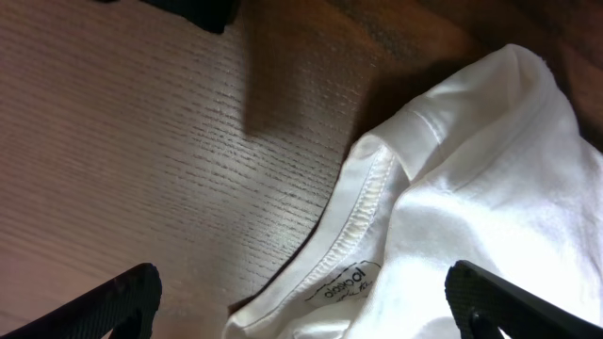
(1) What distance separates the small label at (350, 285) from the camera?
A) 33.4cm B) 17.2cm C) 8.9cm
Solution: B)
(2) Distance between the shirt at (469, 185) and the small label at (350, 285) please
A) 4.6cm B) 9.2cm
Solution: B)
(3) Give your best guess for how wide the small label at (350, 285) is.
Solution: 1.7cm
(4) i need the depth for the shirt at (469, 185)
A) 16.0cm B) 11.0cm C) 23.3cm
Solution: B)
